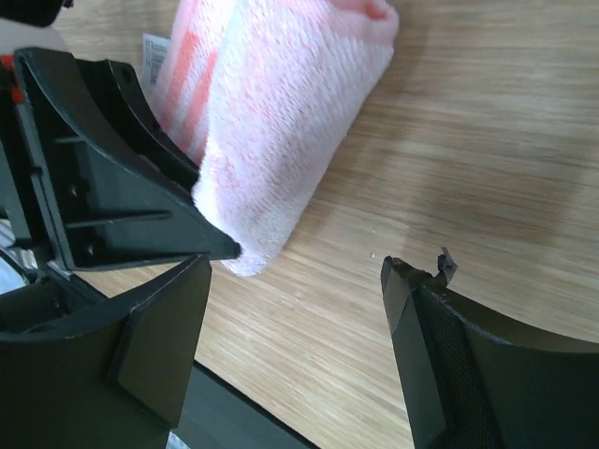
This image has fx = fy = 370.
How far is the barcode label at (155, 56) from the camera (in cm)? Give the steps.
Physical size ~ 2.8 cm
Opposite edges: (154, 84), (156, 37)
Apparent size = sqrt((156 - 154)**2 + (84 - 37)**2) = 47 px
Distance = focal length * physical size / apparent size = 370 * 2.8 / 47 = 22.0 cm
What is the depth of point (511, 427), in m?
0.07
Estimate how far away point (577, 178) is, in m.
0.12
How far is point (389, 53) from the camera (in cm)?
12.8
